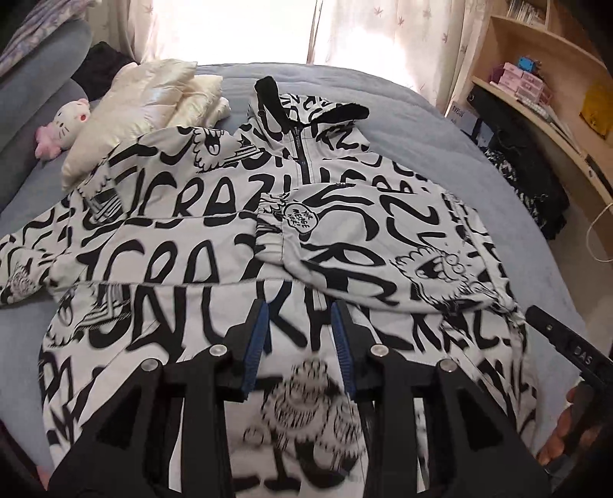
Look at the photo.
How far does the hoodie located at (215,230) lie from the point of view of this shot (mm)? Roughly is fine. -> I'd say 303 millimetres.
From the camera's viewpoint, is point (379,392) closer in than the bed located at (383,92)? Write 1 for yes and 0 for no. -> 1
In this image, which is closer: point (125,144) or point (280,367)? -> Point (280,367), by the look of it.
How far does point (290,428) lie from the point of view of this shot (mm)? Roughly is fine. -> It's 155 millimetres away.
Checking: how far is point (287,248) from my camera right now (mm)? Roughly is fine. -> Looks like 289 millimetres.
What distance separates point (244,212) from the camera (mm)? Roughly is fine. -> Around 331 millimetres.
